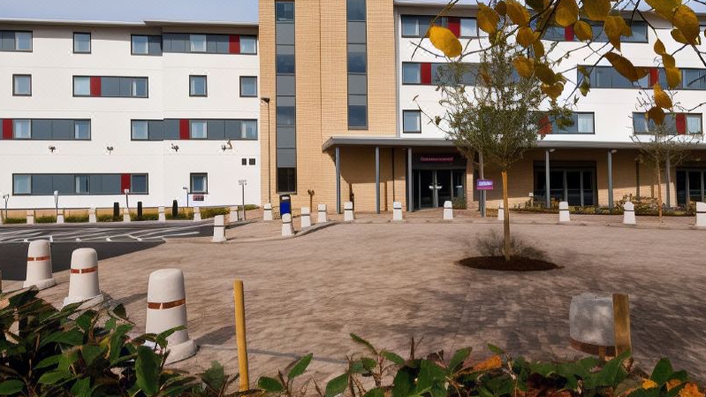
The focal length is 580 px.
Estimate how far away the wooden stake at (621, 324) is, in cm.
362.7
